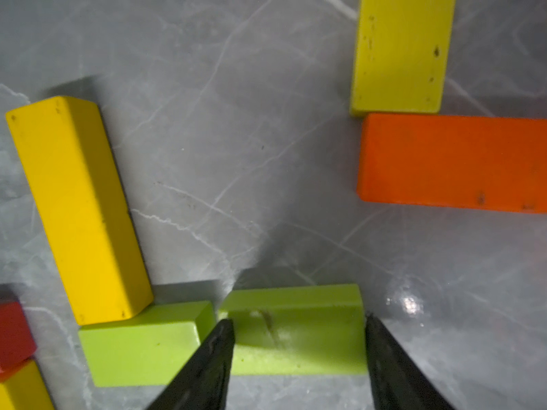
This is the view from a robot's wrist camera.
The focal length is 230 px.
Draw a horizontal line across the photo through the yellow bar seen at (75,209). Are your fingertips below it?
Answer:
Yes.
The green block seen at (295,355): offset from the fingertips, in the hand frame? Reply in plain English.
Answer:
The fingertips need to go 0.2 cm right, 0.2 cm down and 0.7 cm back.
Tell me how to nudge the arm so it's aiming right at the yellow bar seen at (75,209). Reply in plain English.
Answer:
Correction is 9.0 cm left and 4.2 cm up.
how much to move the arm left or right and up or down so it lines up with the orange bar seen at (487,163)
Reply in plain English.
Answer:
6.4 cm right and 6.4 cm up in the gripper's own frame.
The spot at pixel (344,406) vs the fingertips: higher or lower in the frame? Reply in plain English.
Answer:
The spot at pixel (344,406) is lower in the frame.
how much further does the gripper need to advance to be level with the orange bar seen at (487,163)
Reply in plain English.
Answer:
The orange bar seen at (487,163): 1.1 cm.
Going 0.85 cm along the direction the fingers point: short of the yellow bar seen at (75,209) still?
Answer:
yes
